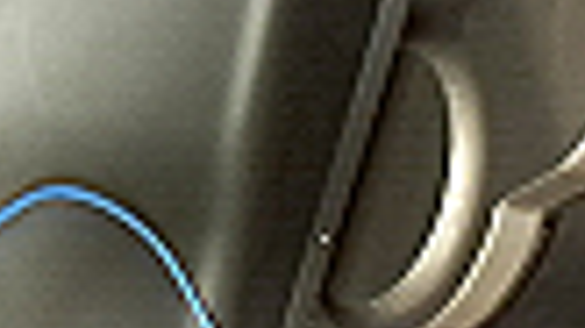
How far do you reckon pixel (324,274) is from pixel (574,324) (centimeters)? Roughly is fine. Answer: Estimated: 9 centimeters.
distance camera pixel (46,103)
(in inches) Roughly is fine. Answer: About 9 inches.
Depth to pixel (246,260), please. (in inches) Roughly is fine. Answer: I'd say 11 inches.
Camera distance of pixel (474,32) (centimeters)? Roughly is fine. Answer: Maybe 24 centimeters.
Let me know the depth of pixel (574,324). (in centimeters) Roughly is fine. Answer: It's roughly 24 centimeters from the lens.
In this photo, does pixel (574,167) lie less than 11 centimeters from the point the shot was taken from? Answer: no
